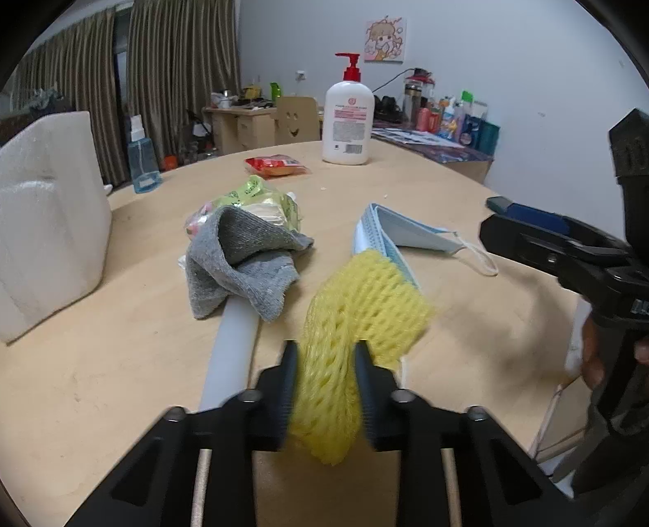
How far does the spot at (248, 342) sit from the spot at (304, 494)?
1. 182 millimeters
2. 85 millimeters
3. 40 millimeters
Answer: 2. 85 millimeters
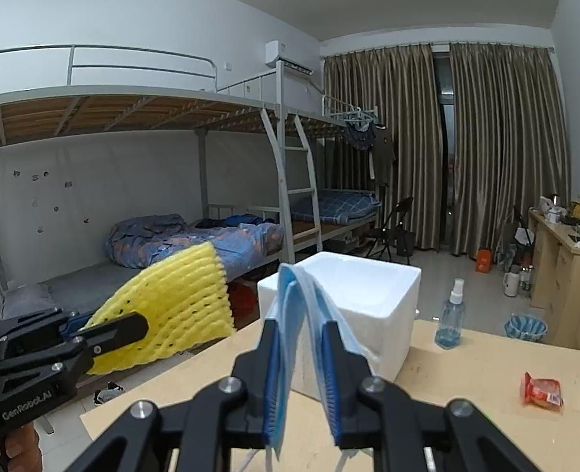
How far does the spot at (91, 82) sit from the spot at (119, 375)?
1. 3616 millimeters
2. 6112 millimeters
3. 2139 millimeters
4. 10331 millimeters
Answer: 3. 2139 millimeters
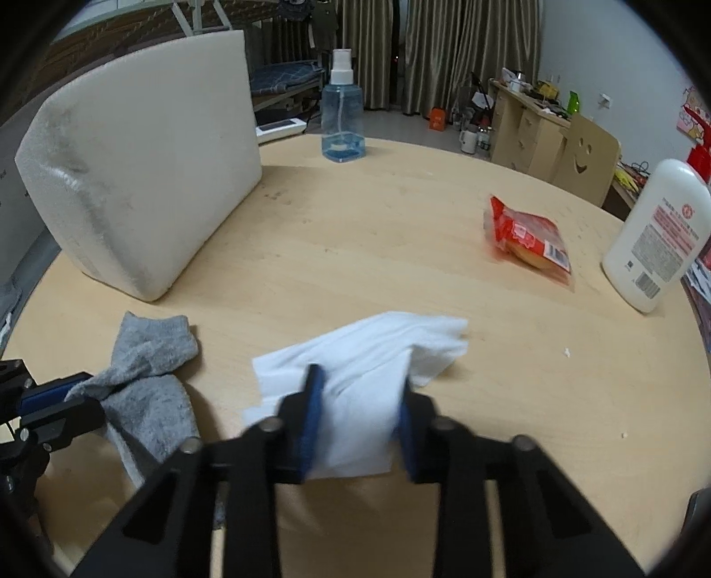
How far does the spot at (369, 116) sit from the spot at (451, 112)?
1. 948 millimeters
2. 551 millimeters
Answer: 1. 948 millimeters
